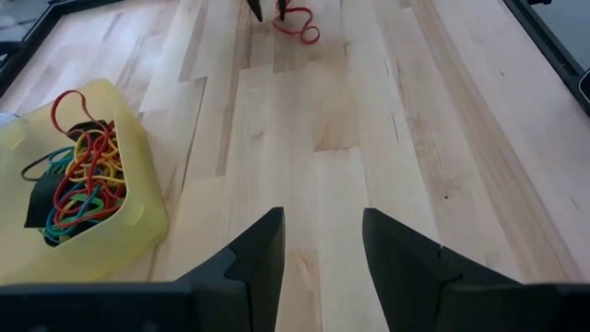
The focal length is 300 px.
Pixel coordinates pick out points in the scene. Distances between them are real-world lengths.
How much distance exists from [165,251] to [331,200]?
0.152 meters

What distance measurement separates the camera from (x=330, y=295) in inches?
8.40

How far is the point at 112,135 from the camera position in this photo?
29.0 centimetres

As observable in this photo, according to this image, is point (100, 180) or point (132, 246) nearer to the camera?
point (132, 246)

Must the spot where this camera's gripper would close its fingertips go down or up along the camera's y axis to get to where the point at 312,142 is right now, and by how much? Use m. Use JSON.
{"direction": "up", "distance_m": 0.045}

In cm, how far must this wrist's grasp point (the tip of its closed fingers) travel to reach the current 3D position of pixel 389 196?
14.9

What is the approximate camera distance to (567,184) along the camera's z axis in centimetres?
21.8

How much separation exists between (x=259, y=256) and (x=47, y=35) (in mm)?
721

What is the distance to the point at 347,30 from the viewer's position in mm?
372

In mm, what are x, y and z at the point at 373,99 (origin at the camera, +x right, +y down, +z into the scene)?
(77, -71, 303)

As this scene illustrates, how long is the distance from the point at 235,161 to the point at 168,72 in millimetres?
202

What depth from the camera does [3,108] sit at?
0.448 metres

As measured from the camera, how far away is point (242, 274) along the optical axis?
2.41 inches

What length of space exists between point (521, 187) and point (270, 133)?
221 millimetres

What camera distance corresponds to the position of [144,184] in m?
0.258

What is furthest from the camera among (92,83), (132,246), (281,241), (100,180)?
(92,83)

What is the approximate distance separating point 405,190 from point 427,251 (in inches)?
7.12

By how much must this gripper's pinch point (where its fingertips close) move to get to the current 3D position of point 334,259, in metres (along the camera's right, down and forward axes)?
(0.018, 0.050, 0.117)

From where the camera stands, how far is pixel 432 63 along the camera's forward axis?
312mm

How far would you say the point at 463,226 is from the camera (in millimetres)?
219

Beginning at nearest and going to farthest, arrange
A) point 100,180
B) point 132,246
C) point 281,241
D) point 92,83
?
1. point 281,241
2. point 132,246
3. point 100,180
4. point 92,83

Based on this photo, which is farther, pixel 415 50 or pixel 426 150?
pixel 415 50

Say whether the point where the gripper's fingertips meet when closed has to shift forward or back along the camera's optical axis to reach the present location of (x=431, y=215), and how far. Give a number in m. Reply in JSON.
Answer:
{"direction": "forward", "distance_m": 0.119}

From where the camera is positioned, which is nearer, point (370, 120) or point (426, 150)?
point (426, 150)

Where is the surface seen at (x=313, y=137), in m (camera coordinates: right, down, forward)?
(0.016, -0.030, 0.292)

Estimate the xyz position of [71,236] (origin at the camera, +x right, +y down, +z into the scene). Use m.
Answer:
(-0.197, 0.059, 0.258)

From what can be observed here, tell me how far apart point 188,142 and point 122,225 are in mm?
129
